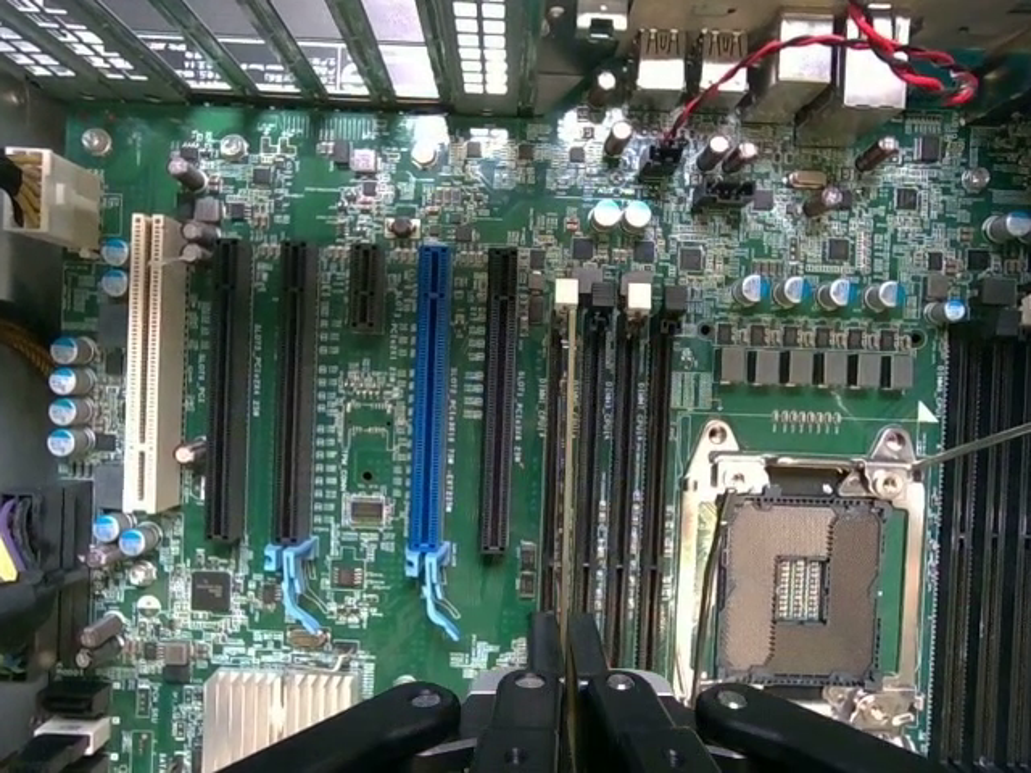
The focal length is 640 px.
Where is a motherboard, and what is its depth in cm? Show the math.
Pixel: (413, 382)
Opposite edges: (50, 439), (941, 442)
Span in pixels = √((941 − 50)² + (442 − 439)²) = 891 px
Physical span ≈ 27.3 cm
Distance from the camera = focal length × physical span / span in pixels = 640 × 27.3 / 891 = 19.6 cm
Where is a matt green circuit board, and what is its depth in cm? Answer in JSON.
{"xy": [506, 184], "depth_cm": 19.7}
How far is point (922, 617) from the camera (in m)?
0.199
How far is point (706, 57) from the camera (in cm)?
18.1
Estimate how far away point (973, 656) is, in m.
0.198
